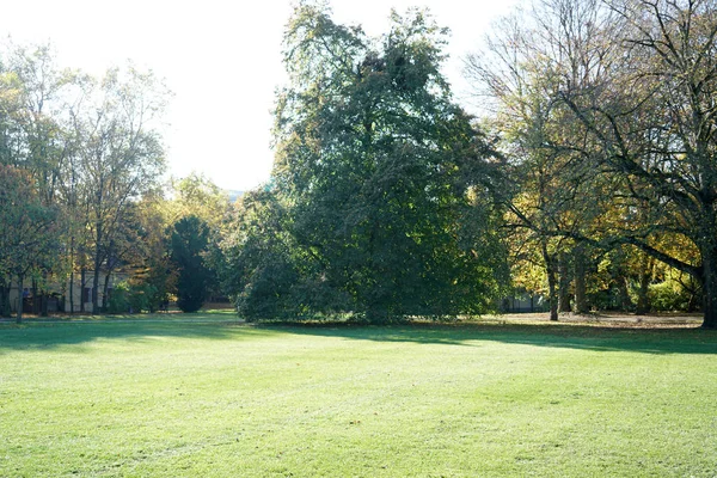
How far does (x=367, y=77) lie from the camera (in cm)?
3319

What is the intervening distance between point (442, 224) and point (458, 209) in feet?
3.95

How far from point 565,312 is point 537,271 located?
5935mm

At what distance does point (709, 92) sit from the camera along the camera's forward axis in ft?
84.1

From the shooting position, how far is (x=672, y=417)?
8.69 metres

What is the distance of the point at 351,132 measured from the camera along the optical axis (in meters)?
34.0

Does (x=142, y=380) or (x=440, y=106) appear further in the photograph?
(x=440, y=106)

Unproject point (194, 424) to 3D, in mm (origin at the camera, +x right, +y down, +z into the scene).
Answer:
(-1896, 2145, 8086)

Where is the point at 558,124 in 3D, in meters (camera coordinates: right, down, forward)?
(7.87, -4.49, 27.55)

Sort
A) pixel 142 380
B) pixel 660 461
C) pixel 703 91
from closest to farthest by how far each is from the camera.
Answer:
pixel 660 461 < pixel 142 380 < pixel 703 91

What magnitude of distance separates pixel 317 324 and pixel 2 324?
49.8 ft

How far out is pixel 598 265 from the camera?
32844 millimetres

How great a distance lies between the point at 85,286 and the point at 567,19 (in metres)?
43.9

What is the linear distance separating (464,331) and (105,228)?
3368cm

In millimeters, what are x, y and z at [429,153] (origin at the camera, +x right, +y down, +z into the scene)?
(3244, -3899, 31969)

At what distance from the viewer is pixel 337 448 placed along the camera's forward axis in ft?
23.2

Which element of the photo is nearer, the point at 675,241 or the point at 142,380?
the point at 142,380

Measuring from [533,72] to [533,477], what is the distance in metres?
27.3

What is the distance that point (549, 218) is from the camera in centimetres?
2805

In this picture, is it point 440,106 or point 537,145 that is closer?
point 537,145

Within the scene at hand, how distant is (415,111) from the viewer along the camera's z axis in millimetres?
34312

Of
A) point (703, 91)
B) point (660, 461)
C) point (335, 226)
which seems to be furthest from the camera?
point (335, 226)

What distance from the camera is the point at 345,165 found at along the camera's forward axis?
3300 cm
